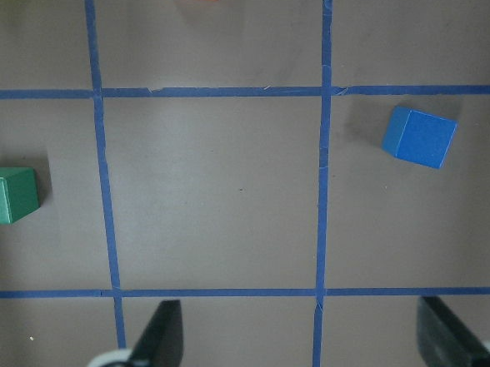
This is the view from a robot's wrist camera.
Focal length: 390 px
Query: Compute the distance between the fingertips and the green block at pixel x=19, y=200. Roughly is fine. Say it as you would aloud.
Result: Thirty-seven centimetres
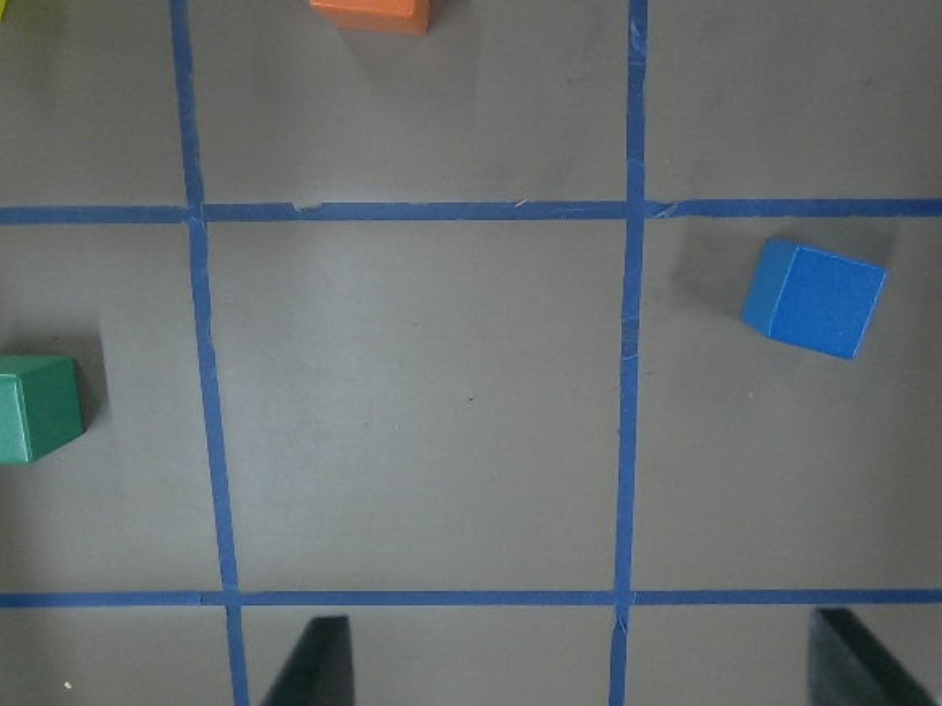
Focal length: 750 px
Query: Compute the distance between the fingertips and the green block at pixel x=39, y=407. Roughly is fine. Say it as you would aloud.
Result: Thirty-seven centimetres
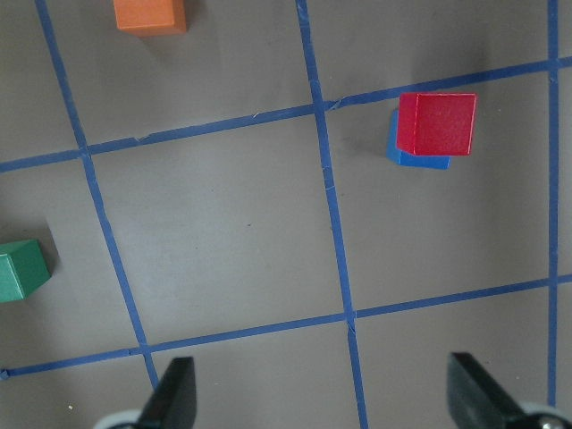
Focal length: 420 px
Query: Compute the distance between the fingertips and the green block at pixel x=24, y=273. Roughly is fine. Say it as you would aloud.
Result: Thirty-nine centimetres
